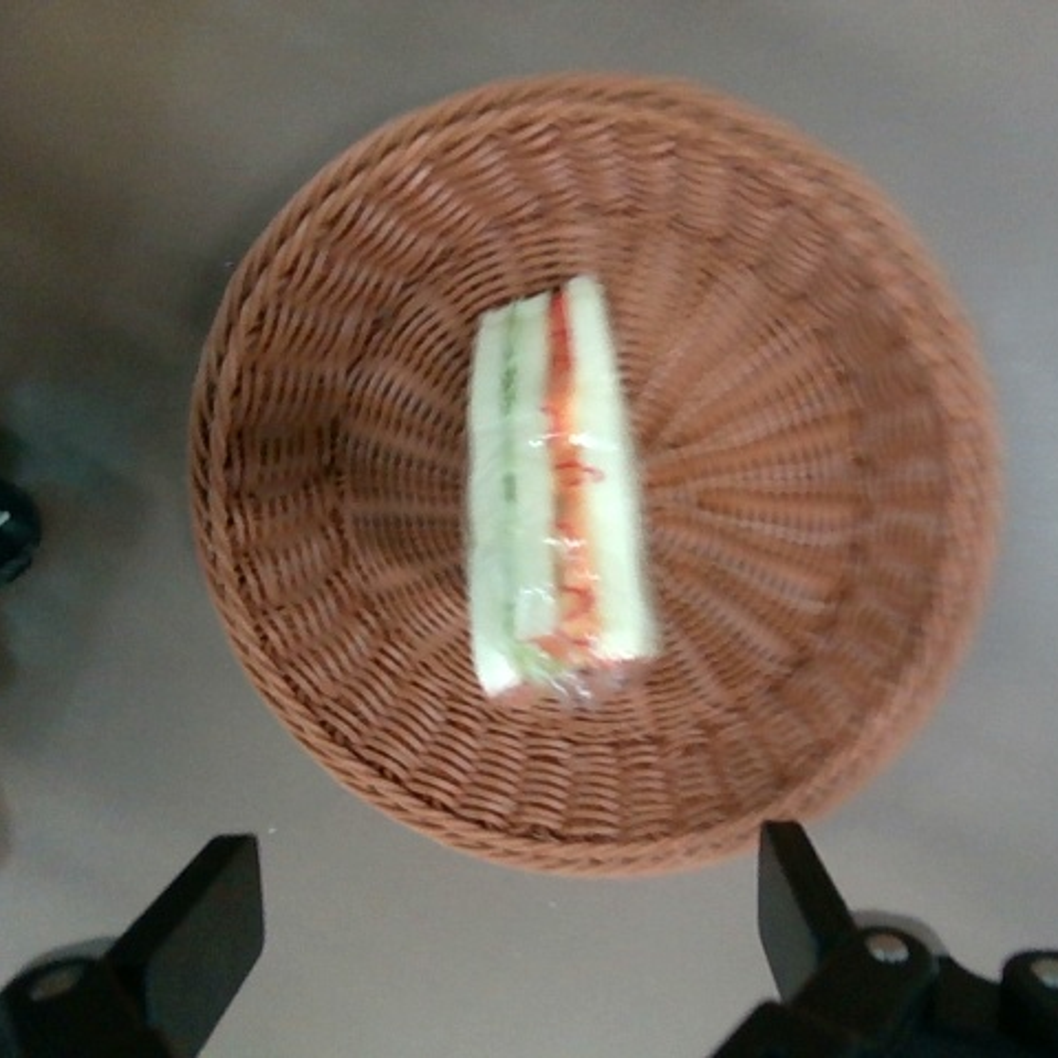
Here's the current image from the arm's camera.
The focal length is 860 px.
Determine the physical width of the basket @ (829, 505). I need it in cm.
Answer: My estimate is 29.3cm.
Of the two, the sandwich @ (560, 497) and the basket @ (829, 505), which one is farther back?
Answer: The basket is the farther one.
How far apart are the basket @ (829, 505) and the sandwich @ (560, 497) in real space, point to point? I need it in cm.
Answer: ~12.7cm
